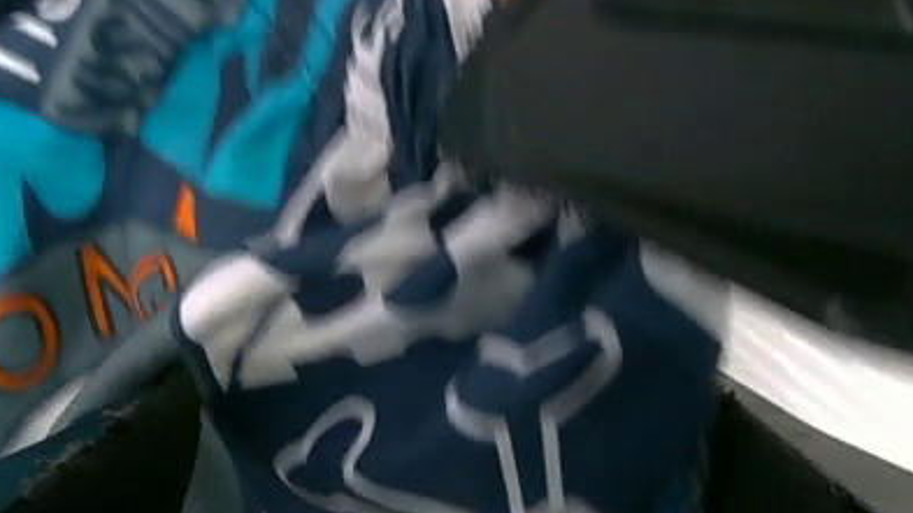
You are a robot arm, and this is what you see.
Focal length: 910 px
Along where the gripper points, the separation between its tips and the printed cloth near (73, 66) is 72 millimeters.
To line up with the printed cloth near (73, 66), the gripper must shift left.
